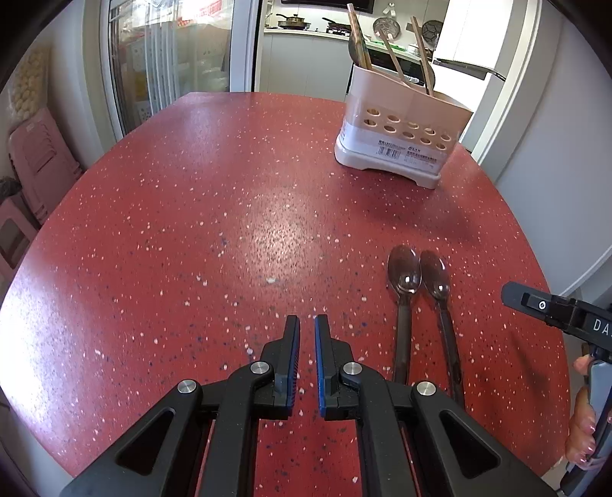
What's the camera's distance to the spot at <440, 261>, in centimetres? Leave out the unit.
20.3
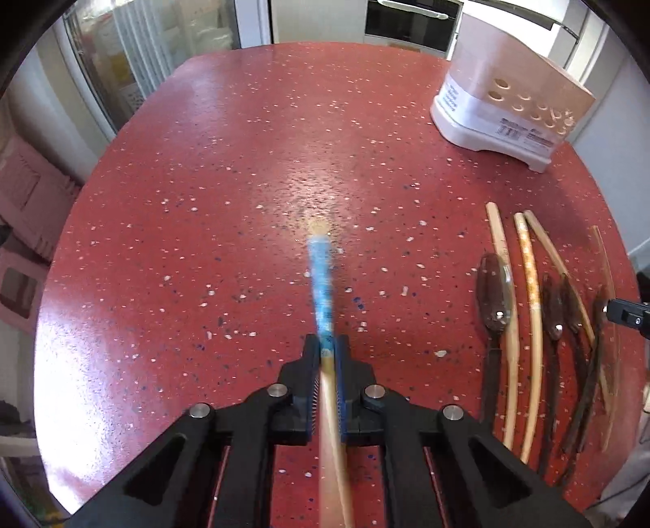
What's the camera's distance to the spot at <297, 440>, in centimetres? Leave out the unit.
6.6
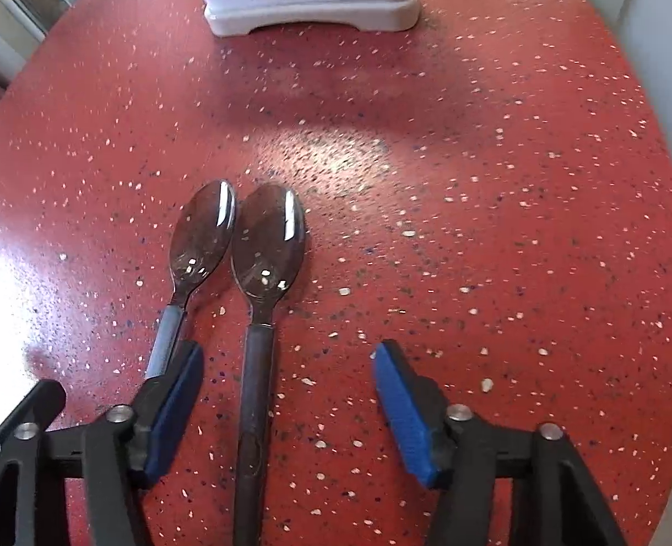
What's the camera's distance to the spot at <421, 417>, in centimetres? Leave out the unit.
7.9
